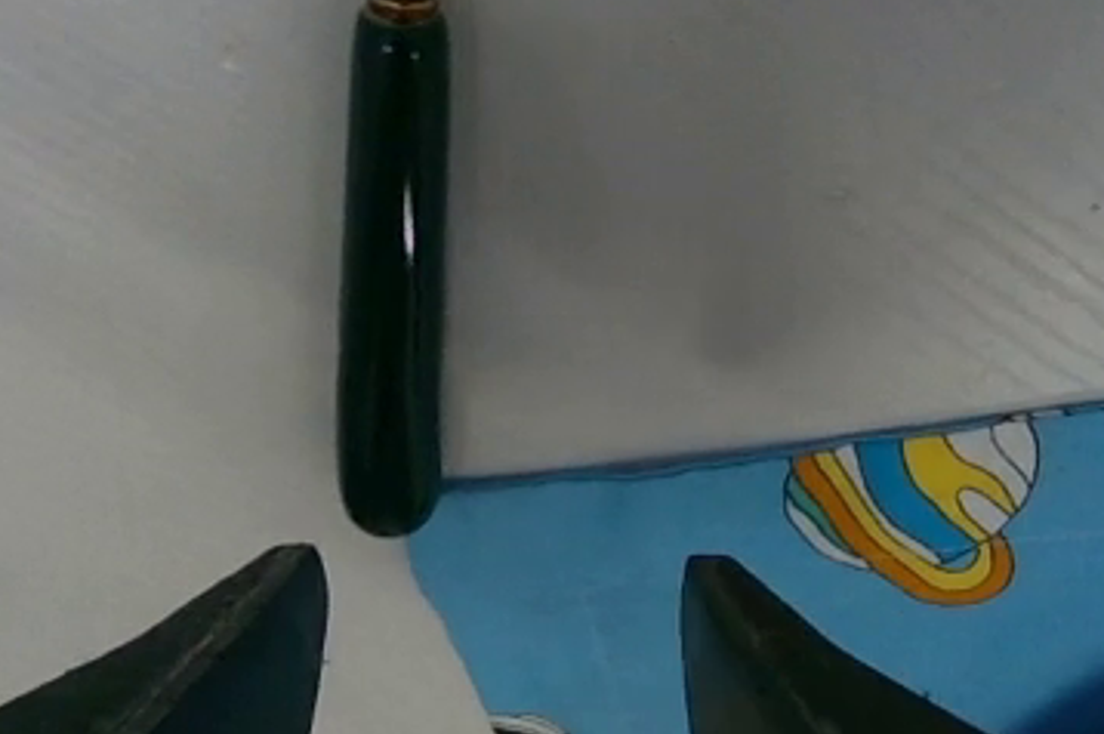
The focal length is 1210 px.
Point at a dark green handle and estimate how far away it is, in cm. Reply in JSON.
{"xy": [396, 149], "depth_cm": 14.0}
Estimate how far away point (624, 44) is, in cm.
13.6
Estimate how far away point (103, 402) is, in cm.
17.9
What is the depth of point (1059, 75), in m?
0.135
